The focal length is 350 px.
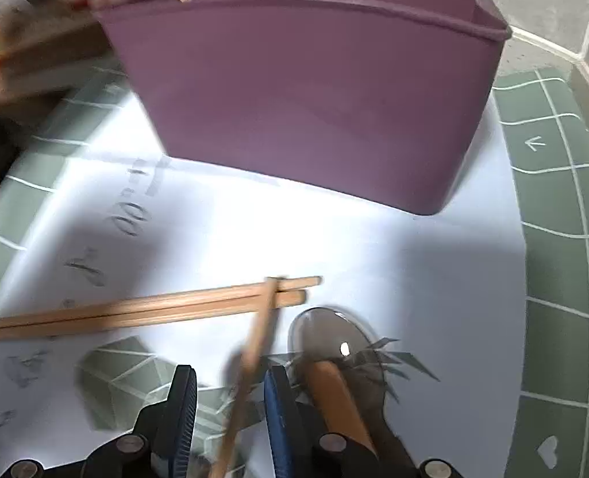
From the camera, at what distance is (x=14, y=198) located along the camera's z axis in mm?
199

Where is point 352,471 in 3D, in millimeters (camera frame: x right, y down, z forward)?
(15, 49, 64)

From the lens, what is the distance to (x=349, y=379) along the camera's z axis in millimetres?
138

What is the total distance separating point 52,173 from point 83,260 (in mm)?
93

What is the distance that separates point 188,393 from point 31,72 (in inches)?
20.97

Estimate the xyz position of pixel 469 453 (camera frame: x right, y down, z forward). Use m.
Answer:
(0.079, 0.084, 0.116)

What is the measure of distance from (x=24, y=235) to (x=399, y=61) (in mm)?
239

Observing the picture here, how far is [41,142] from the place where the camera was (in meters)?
0.230

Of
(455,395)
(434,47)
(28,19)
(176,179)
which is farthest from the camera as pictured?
(28,19)

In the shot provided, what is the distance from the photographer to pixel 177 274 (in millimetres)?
169

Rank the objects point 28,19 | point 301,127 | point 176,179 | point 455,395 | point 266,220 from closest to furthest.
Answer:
1. point 455,395
2. point 301,127
3. point 266,220
4. point 176,179
5. point 28,19

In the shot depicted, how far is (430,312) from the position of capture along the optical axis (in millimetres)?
152

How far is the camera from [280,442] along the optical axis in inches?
3.15

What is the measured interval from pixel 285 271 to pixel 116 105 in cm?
21.3

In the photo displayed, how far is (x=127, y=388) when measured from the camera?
137mm

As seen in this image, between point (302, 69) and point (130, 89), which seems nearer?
point (302, 69)

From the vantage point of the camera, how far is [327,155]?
0.172 m

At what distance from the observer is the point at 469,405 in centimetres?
12.7

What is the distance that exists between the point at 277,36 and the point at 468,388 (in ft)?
0.537

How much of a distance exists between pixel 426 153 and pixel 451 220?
0.047 meters

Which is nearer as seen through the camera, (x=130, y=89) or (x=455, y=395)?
(x=455, y=395)

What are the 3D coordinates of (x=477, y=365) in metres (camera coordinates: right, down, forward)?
(0.085, 0.052, 0.137)

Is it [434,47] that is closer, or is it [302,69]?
[434,47]
